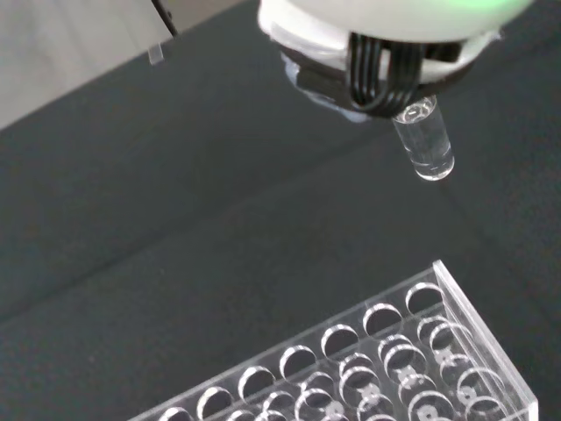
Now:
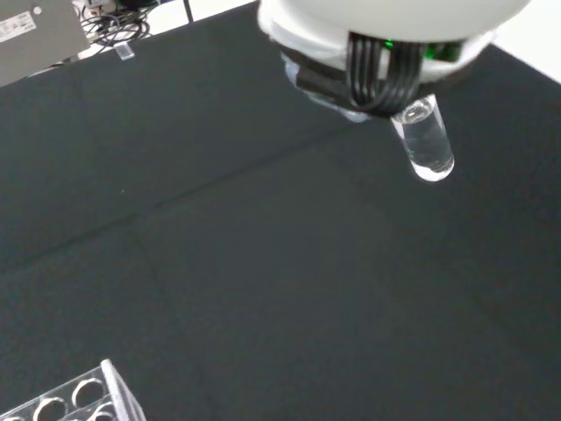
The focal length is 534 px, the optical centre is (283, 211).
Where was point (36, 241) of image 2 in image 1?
[294, 154]
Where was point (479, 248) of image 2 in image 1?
out of view
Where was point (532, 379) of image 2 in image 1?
out of view
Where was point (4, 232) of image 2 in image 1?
[260, 148]
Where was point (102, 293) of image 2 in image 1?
[379, 203]
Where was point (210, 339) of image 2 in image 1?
[531, 251]
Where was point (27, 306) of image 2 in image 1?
[299, 219]
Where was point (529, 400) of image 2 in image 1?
out of view
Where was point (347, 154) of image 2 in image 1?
out of view
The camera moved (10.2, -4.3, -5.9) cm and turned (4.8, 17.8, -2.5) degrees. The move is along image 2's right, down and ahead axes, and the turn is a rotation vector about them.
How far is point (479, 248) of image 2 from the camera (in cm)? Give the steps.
Same point in image 1: out of view, so can't triangulate
Depth by eye ≈ 47.1 cm
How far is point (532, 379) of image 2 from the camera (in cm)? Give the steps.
Same point in image 1: out of view, so can't triangulate
Depth by eye ≈ 38.9 cm
